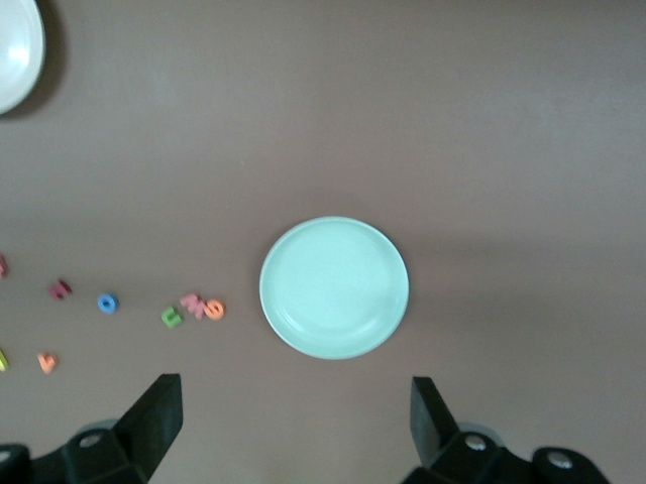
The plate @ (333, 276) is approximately 19.8 cm in width.
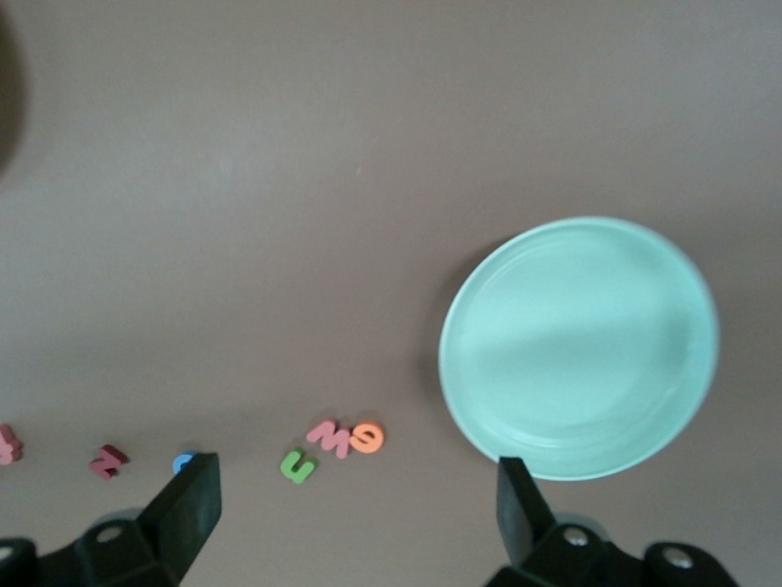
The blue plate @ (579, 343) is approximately 20.1 cm in width.
